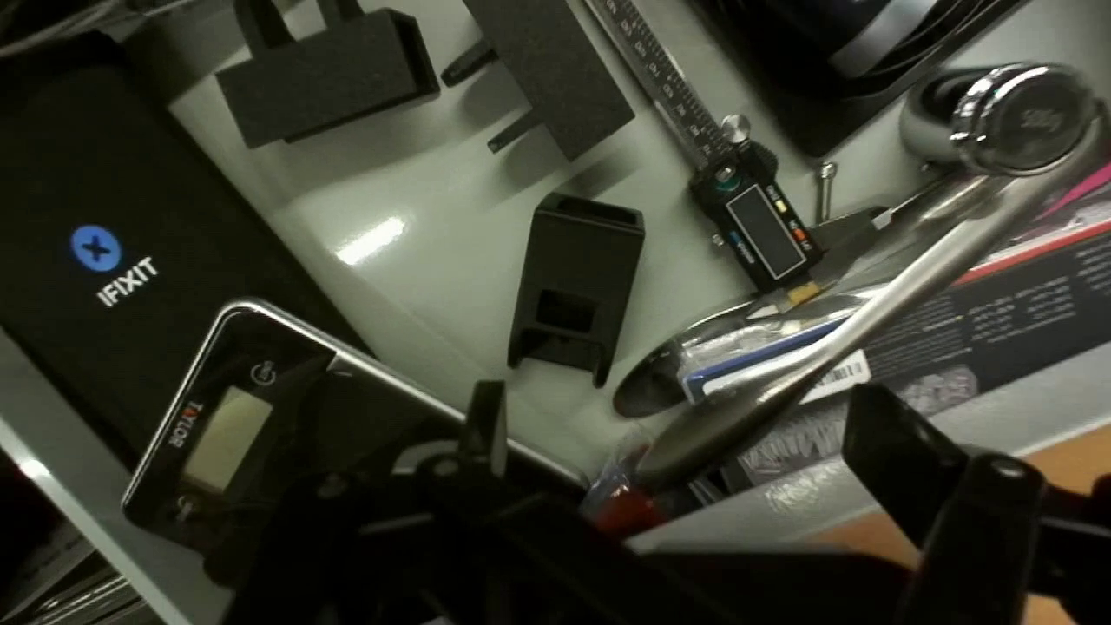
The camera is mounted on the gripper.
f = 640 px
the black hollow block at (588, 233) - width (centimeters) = 4
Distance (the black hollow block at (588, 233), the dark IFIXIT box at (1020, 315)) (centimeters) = 18
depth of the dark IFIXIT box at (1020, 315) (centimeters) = 26
